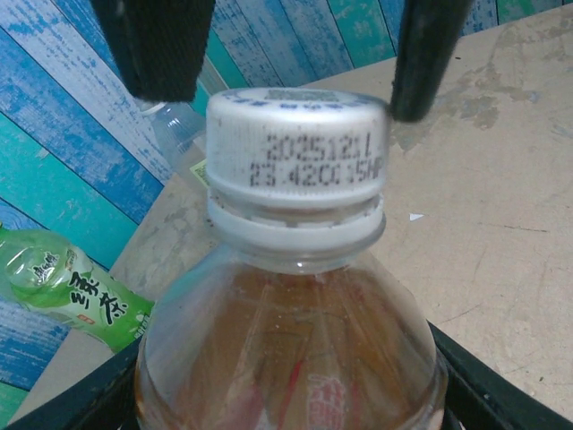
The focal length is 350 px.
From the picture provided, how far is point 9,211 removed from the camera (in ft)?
1.551

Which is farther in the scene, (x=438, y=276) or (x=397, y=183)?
(x=397, y=183)

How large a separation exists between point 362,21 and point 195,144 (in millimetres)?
416

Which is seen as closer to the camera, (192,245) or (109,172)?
(192,245)

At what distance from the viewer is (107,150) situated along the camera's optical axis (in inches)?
23.48

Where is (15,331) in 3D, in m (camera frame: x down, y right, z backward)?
(0.157, -0.368, -0.466)

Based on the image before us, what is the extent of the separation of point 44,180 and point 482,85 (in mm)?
618

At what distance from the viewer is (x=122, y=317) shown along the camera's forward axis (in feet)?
1.152

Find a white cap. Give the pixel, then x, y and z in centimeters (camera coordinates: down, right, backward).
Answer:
(295, 148), at (-0.9, 0.1, -4.5)

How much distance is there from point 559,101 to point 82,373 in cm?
62.6

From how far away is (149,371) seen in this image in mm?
64

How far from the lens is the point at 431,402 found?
6.0cm

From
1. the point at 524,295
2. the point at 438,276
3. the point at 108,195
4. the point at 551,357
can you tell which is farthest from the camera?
the point at 108,195

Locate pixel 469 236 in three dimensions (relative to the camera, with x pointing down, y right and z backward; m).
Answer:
(0.019, 0.161, -0.309)

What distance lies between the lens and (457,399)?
0.063 metres

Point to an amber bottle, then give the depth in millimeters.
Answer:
(291,332), 59 millimeters

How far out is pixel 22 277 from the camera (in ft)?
0.935

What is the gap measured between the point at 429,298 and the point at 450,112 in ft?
0.824

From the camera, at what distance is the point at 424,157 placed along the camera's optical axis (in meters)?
0.398
